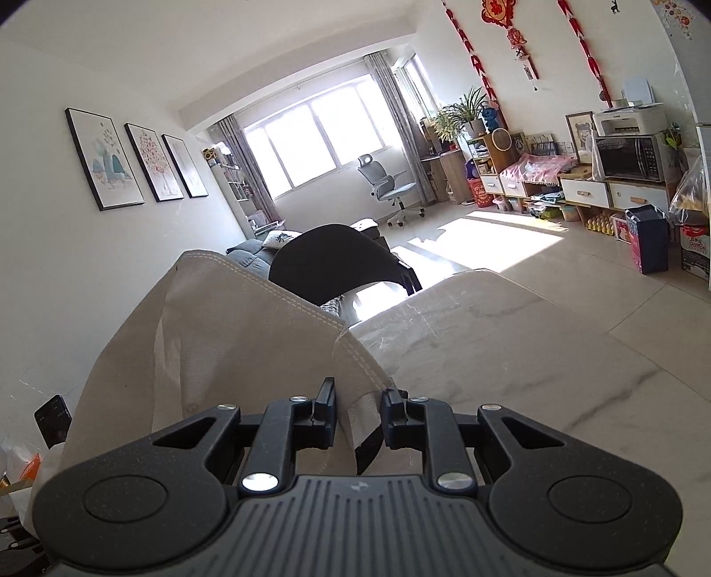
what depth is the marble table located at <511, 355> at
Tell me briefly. It's roughly 29.6 cm from the lens.
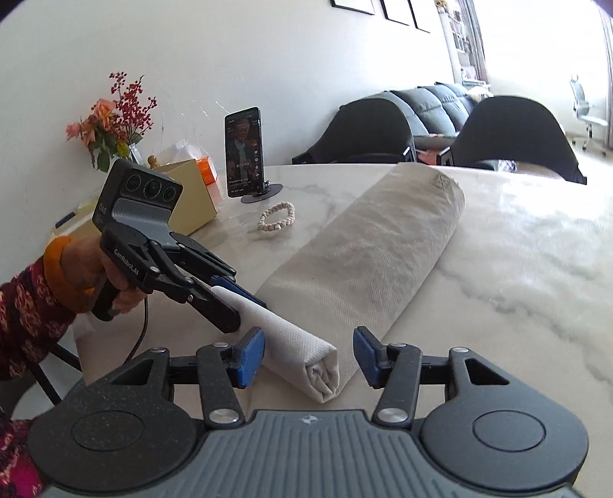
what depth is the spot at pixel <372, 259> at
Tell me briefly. It's roughly 23.5 cm from the lens.
